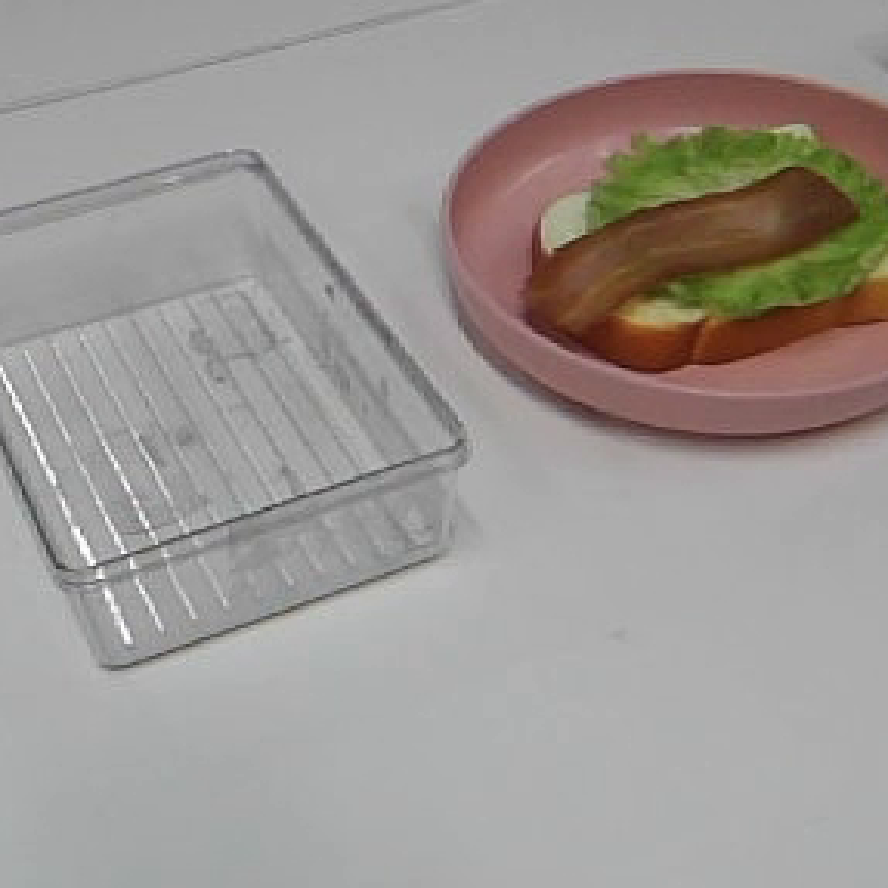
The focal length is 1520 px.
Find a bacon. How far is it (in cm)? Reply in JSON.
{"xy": [750, 224], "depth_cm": 55.8}
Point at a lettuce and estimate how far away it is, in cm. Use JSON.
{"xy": [713, 159], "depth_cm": 60.6}
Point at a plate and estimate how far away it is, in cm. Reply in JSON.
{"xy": [836, 375], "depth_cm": 55.0}
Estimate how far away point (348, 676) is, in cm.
47.2
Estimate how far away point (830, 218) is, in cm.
56.3
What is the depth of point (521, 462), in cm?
53.4
